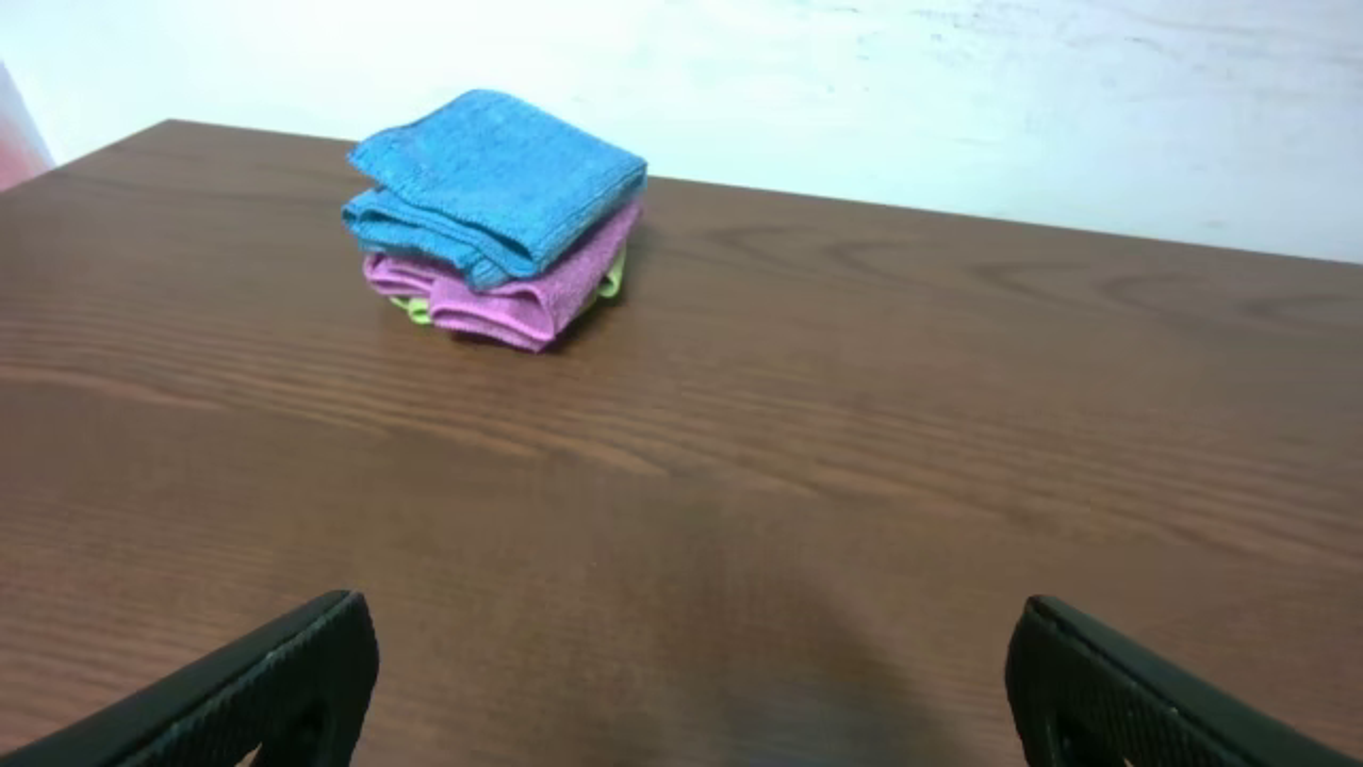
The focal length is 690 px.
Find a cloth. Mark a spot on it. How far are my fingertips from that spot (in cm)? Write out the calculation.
Where the fingertips would meet: at (680, 630), depth ≈ 9.5 cm
Cloth: at (499, 180), depth ≈ 37.8 cm
Ahead = object depth - fingertip depth = 37.8 - 9.5 = 28.3 cm
Right of the fingertips ≈ -10.2 cm
Down from the fingertips ≈ -14.6 cm
Total distance = √(ahead² + right² + down²) = √(28.3² + (-10.2)² + (-14.6)²) = 33.4 cm
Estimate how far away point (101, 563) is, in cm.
26.9
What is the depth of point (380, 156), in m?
0.37
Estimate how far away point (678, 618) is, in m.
0.27
